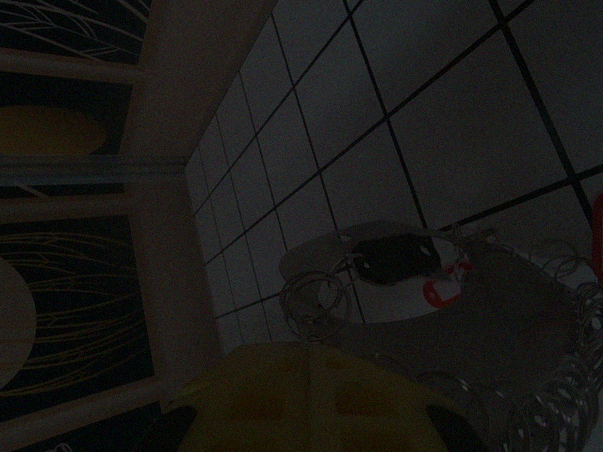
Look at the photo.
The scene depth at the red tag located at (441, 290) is 27.0cm.
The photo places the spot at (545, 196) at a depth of 20.7cm.
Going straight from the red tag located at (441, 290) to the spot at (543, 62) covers 15.5cm.
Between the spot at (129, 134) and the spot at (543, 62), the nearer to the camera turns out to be the spot at (543, 62).
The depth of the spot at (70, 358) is 60.8cm.
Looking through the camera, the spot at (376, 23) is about 29.3cm away.
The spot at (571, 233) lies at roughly 19.8cm from the camera.
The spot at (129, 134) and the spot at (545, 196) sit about 64.8cm from each other.
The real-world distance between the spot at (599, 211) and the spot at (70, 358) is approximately 71.5cm.
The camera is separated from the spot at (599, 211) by 18.7cm.
